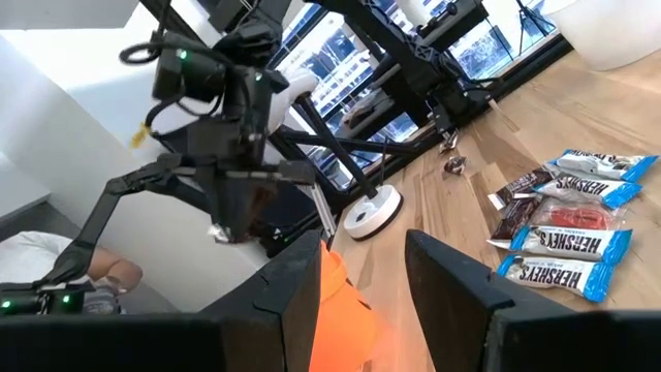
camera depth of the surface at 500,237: 14.3 inches
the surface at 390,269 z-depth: 19.4 inches
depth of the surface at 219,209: 15.2 inches
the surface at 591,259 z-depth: 10.6 inches
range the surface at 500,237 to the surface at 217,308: 14.3 inches
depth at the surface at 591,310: 9.5 inches
